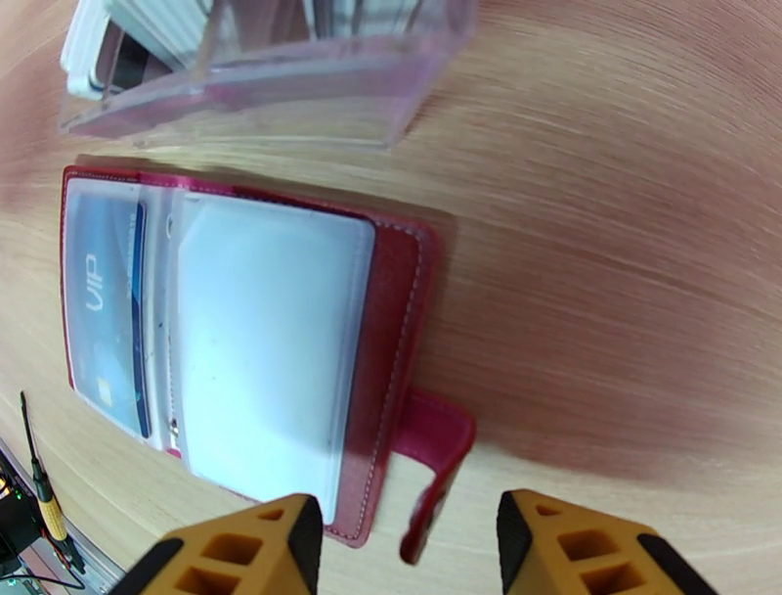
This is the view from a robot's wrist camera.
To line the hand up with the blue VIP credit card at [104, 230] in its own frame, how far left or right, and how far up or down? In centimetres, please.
left by 10.5; up by 5.8
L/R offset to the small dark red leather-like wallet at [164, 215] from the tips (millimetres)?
left by 74
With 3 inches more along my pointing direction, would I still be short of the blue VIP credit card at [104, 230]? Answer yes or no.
No
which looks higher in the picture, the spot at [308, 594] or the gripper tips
The gripper tips
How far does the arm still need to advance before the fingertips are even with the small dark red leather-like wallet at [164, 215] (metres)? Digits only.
0.048
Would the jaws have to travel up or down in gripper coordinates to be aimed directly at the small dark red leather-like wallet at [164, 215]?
up
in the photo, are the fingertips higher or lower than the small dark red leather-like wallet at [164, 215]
Lower
